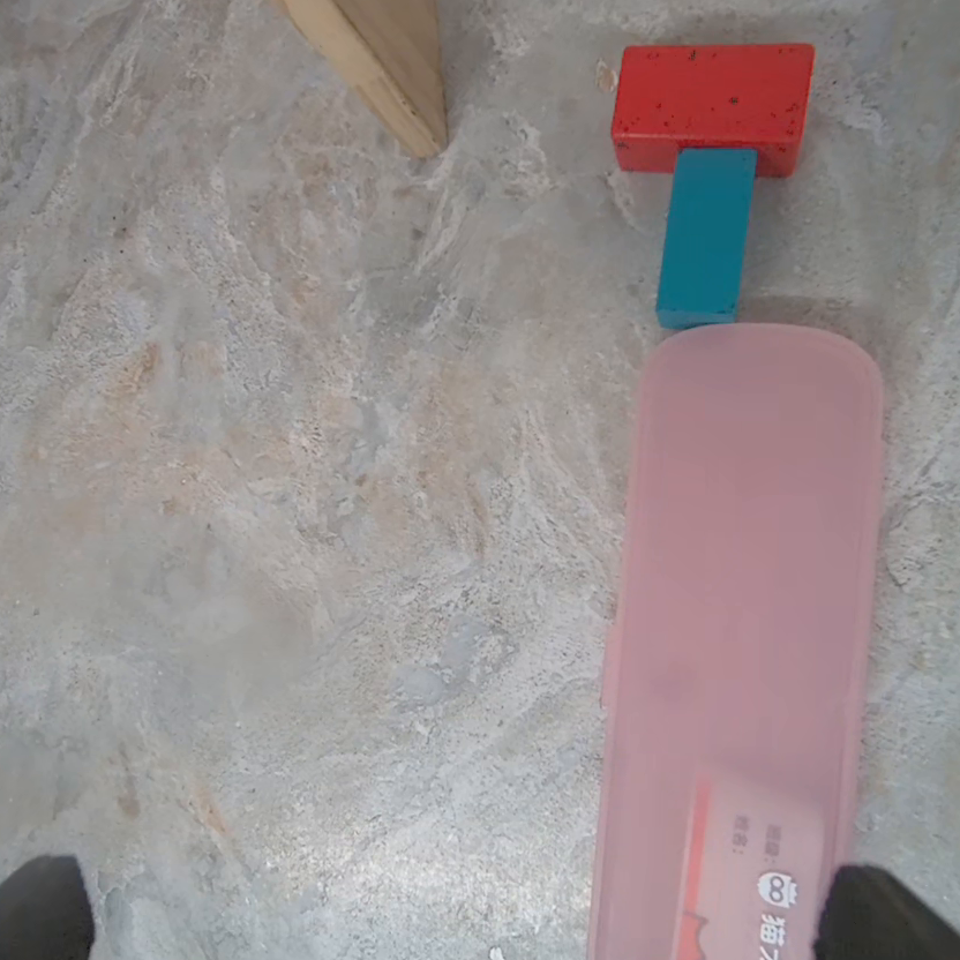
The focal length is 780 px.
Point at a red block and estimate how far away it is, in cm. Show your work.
Pixel: (695, 97)
Opposite edges: (615, 104), (807, 110)
Span in pixels = √((807 − 615)² + (110 − 104)²) = 192 px
Physical span ≈ 5.9 cm
Depth = focal length × physical span ÷ span in pixels = 780 × 5.9 ÷ 192 = 24.0 cm
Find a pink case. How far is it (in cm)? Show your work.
Pixel: (756, 462)
Opposite edges: (605, 681), (861, 706)
Span in pixels = √((861 − 605)² + (706 − 681)²) = 257 px
Physical span ≈ 8.0 cm
Depth = focal length × physical span ÷ span in pixels = 780 × 8.0 ÷ 257 = 24.3 cm
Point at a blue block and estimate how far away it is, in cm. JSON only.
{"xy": [710, 202], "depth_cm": 25.0}
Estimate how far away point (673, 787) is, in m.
0.26
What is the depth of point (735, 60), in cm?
24.5
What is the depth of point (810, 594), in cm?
24.9
